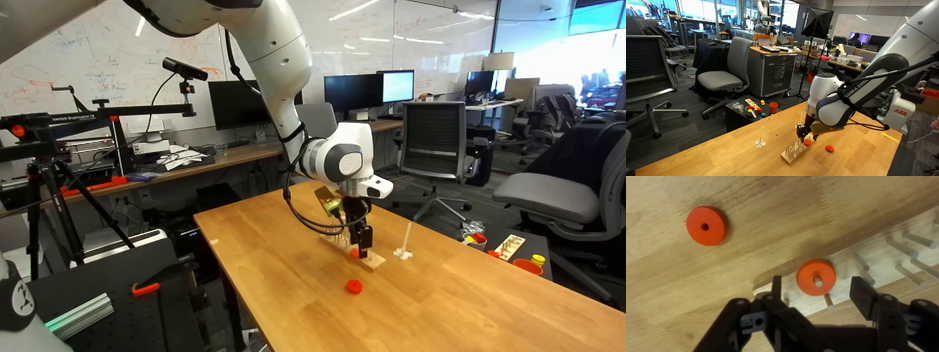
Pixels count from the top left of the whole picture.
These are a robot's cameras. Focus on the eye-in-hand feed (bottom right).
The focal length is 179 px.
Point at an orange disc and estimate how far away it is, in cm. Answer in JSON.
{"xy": [809, 285], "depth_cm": 17.6}
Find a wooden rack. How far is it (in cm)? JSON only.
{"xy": [807, 306], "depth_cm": 19.4}
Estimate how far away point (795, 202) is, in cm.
16.6
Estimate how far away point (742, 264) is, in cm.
19.1
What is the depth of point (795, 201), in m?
0.165
